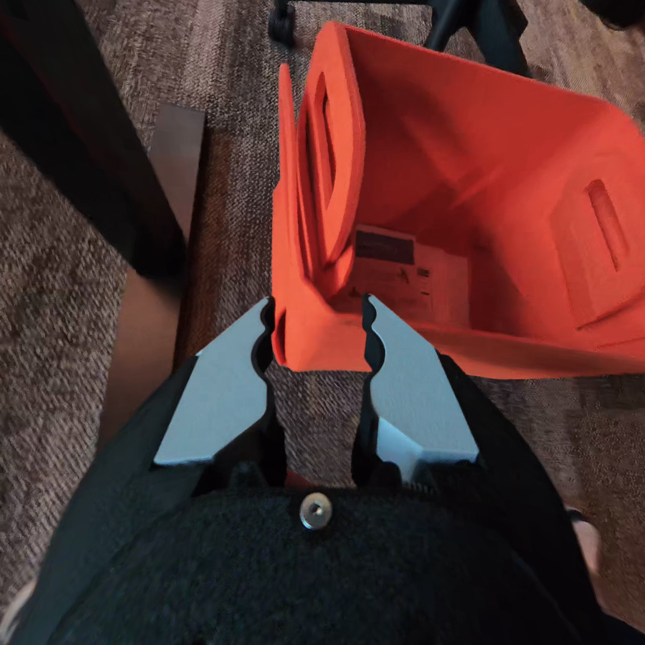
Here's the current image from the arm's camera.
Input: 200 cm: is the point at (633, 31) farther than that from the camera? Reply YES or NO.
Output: NO
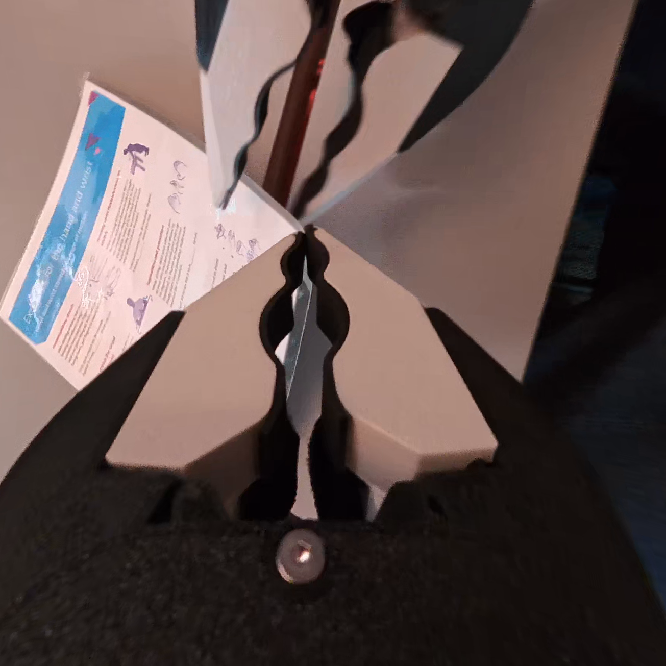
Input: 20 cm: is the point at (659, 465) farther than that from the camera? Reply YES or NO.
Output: YES
